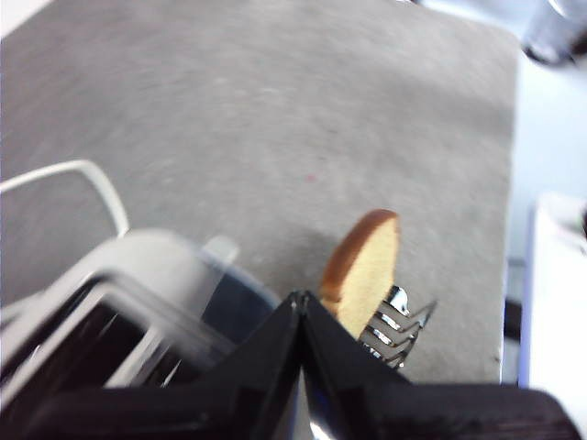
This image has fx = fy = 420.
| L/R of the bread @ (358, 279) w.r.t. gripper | right |
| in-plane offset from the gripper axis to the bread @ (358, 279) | 4.7 cm right, 9.3 cm down |
